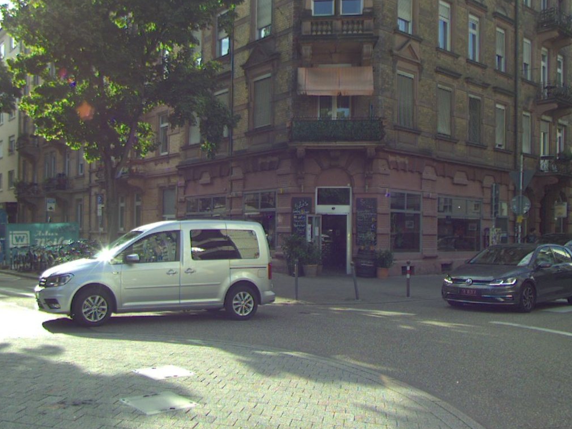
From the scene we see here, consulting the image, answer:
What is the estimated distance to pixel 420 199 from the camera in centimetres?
2244

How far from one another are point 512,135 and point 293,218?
13179 mm

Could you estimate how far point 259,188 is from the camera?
24.1m

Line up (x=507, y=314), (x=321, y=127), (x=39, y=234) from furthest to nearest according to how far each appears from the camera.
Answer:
(x=39, y=234) > (x=321, y=127) > (x=507, y=314)

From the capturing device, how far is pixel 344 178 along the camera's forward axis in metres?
20.7

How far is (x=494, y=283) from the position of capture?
39.8ft

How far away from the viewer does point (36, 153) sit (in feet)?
135

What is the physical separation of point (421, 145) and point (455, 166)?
8.84 feet

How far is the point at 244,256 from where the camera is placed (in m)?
10.2

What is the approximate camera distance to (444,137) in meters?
24.0

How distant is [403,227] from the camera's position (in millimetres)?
22787

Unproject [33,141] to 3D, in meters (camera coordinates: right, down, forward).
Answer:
(-19.06, -5.30, 40.67)

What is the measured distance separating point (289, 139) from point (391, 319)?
35.4ft

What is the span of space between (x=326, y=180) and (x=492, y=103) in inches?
419

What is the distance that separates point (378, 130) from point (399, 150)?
1.71 m

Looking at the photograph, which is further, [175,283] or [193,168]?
[193,168]

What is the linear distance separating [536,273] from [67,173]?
3090 cm

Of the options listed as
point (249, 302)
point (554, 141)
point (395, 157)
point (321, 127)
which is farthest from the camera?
point (554, 141)

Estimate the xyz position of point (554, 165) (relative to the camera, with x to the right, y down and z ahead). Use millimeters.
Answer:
(12987, -2293, 28827)

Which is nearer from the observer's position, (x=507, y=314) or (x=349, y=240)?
(x=507, y=314)

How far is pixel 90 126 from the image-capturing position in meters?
19.2

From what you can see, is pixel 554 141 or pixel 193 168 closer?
pixel 193 168

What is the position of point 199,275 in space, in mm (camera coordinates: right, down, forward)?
(-1545, 1043, 9817)
